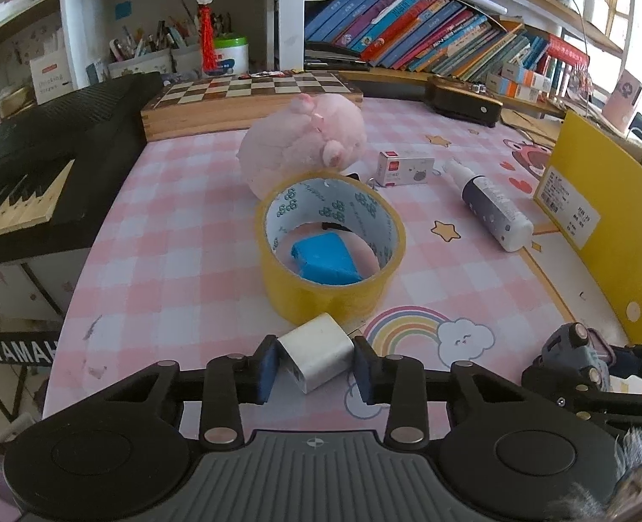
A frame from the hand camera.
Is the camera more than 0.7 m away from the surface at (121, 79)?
no
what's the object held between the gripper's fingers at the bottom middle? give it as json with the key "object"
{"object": "small white block"}
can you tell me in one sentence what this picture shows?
a black gripper is holding a small white block over a pink checked tablecloth, with a roll of yellow tape, a pink plush toy, a chessboard and a row of books further back.
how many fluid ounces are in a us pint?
there are 16 fluid ounces in a us pint.
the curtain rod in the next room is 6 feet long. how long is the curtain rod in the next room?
the curtain rod is 6 feet long.
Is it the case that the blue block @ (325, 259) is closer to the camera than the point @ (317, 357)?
no
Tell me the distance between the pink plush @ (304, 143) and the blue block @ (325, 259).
0.072 m
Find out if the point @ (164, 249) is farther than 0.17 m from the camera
yes
